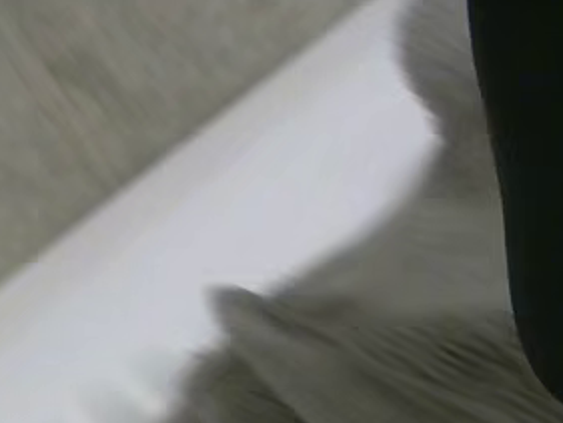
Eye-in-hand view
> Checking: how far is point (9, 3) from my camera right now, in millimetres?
604 mm
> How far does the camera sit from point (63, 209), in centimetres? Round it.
63 cm
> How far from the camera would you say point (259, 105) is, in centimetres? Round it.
66 cm
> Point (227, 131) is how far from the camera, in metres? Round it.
0.65 m
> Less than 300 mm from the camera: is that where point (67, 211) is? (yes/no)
No
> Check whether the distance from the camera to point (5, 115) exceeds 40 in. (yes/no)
No
